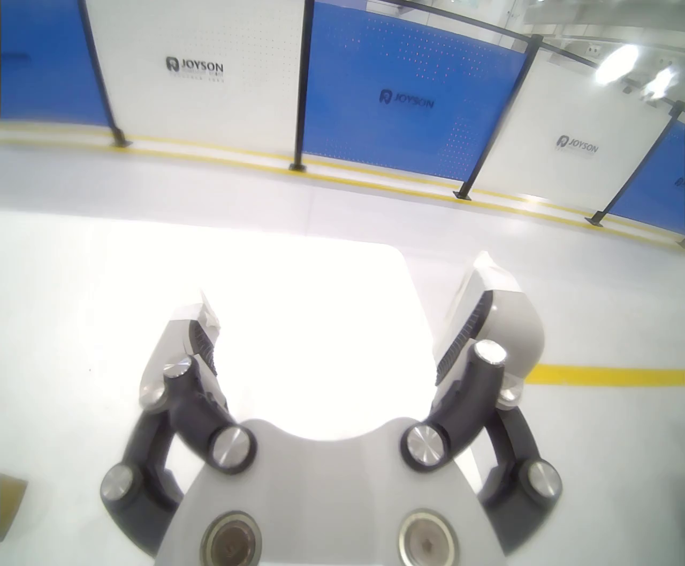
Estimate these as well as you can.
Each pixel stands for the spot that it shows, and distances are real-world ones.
point column 370, row 329 to point column 261, row 321 straight line: 13.8 centimeters
Euclidean point column 122, row 99–point column 193, row 461: 256.9 centimeters
point column 261, row 321 z distance from camera: 32.1 centimeters
point-to-point distance point column 385, row 304–point column 400, row 75: 191.0 centimeters
